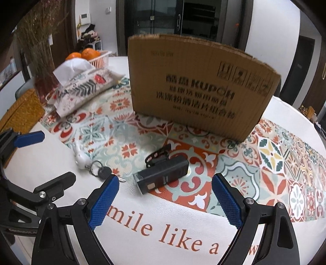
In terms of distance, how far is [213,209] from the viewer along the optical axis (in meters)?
0.139

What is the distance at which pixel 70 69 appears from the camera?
215mm

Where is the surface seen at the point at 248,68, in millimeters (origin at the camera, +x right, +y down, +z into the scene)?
(105, -90, 113)

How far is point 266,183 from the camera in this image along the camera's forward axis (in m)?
0.158

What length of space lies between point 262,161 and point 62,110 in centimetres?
42.8

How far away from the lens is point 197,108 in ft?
0.627

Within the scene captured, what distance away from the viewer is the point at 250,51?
0.797 m

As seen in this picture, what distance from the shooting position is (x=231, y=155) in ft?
0.635

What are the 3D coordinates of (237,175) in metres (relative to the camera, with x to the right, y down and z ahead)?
(0.116, 0.056, 0.171)

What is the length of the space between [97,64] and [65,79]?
8.61 inches

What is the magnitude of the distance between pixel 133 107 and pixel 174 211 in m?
0.198

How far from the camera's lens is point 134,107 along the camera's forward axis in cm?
23.7

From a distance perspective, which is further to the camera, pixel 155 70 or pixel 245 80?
pixel 155 70

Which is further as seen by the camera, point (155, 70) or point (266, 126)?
point (266, 126)

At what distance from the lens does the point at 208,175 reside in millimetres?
172

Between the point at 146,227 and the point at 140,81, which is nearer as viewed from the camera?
the point at 146,227

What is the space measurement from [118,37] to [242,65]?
5.877 ft
